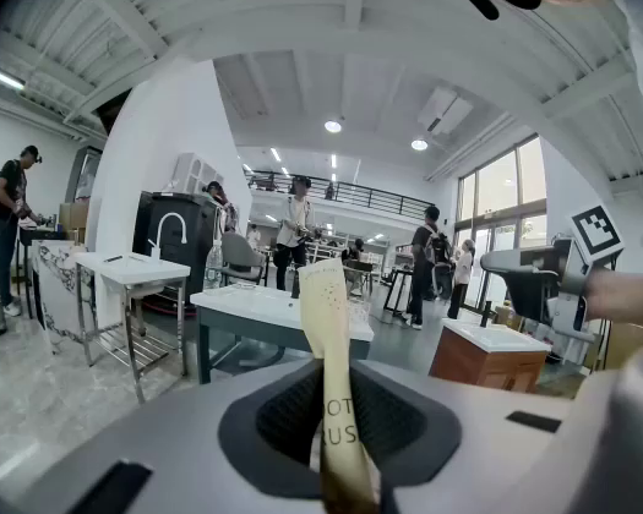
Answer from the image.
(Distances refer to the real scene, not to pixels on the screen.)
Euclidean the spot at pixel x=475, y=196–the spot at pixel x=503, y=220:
154.1 centimetres
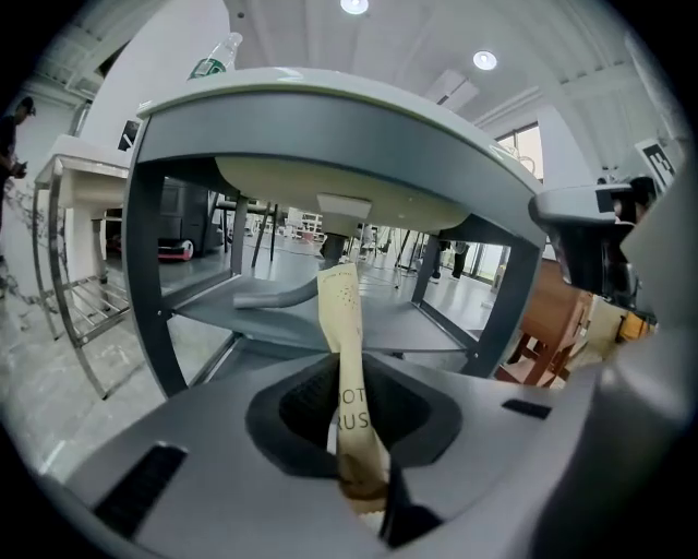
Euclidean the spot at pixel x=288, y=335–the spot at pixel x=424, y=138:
32.7 centimetres
